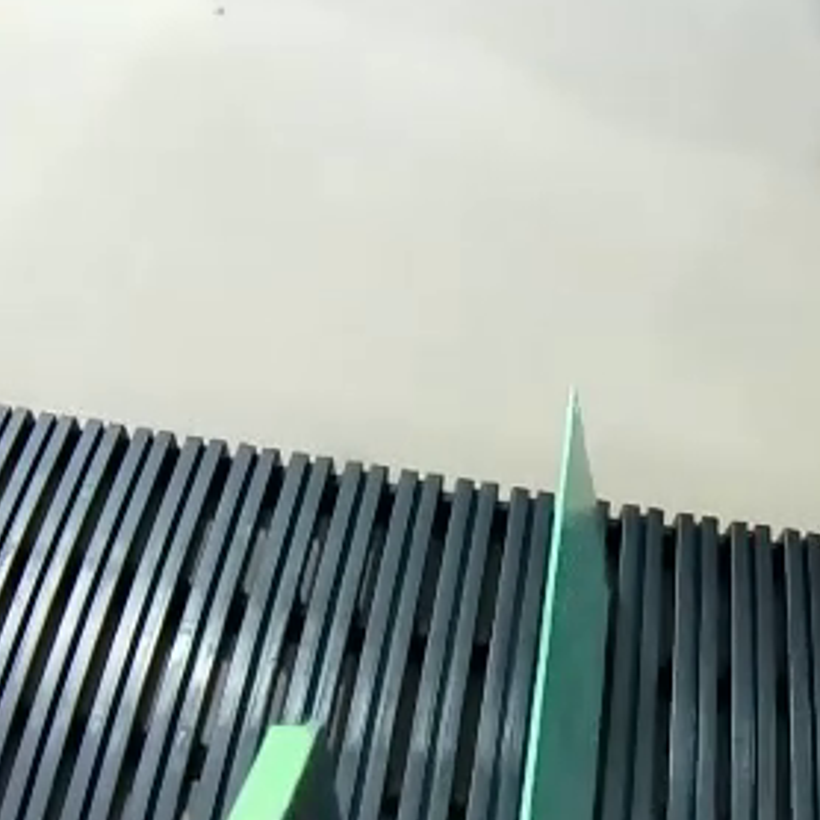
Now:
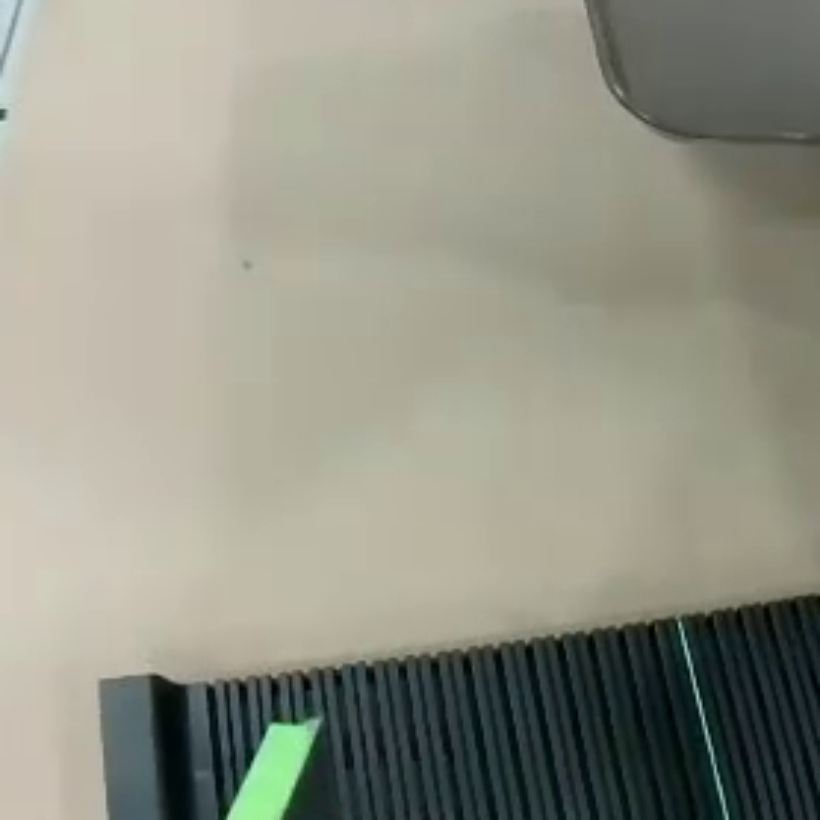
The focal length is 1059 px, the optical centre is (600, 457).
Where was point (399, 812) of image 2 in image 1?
[17, 648]
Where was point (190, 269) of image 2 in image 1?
[156, 11]
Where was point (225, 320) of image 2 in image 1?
[165, 57]
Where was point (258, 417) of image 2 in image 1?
[142, 147]
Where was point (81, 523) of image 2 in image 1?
out of view
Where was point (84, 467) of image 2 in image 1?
out of view
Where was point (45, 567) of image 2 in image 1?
out of view
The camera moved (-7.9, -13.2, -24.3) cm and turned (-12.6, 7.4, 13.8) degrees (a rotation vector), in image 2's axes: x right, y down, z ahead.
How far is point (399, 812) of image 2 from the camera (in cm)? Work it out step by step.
Same point in image 1: (17, 648)
Lens distortion: too large to triangulate
Depth ≈ 47.6 cm
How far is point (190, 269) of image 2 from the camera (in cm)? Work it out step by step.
Same point in image 1: (156, 11)
Lens distortion: too large to triangulate
Depth ≈ 61.7 cm
